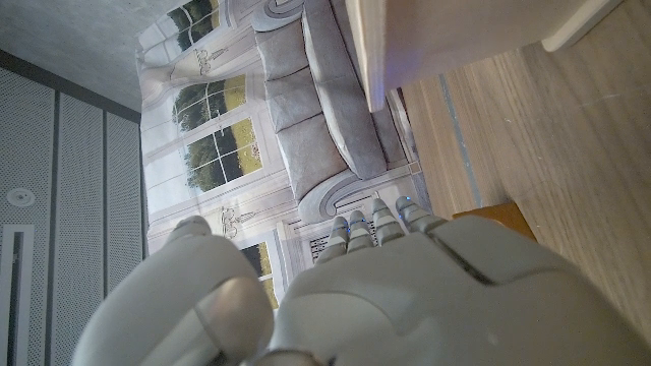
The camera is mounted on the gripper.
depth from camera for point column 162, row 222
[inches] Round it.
About 29 inches

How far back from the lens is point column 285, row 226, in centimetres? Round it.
About 62 centimetres

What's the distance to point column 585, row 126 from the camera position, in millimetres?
About 128 millimetres

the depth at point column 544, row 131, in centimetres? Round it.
About 16 centimetres

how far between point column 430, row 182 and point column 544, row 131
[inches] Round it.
About 14 inches

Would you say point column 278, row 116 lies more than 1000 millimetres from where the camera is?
No

